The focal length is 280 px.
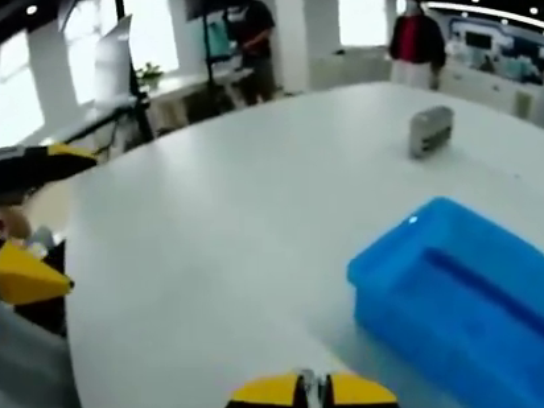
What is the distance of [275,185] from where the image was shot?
365 millimetres

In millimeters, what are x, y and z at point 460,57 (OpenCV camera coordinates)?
(3431, -2998, 3955)

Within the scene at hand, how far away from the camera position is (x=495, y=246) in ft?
0.539

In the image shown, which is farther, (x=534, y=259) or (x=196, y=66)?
(x=196, y=66)

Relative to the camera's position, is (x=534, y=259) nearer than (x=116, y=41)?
Yes

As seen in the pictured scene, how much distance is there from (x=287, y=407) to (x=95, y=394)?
18.7cm

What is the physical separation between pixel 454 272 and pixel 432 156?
0.846ft

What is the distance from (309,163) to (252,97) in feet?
7.316

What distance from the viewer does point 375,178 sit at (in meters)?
0.347

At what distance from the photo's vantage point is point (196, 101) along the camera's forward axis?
2459mm

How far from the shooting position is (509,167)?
0.347 m

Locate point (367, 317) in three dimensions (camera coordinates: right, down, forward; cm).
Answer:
(6.1, 7.3, 16.2)

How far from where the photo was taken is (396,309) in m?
0.133

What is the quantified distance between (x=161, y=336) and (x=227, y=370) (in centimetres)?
6.6

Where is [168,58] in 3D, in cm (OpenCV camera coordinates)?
(-158.3, -216.5, 355.8)

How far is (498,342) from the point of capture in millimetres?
133

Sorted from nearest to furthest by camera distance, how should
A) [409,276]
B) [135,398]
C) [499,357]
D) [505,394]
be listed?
[505,394], [499,357], [135,398], [409,276]

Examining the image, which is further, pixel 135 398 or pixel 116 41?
pixel 116 41

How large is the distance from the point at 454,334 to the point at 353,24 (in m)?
5.610

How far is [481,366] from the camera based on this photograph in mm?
90

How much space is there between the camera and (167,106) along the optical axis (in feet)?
8.861

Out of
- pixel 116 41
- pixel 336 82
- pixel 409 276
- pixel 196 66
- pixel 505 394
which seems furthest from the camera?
pixel 196 66
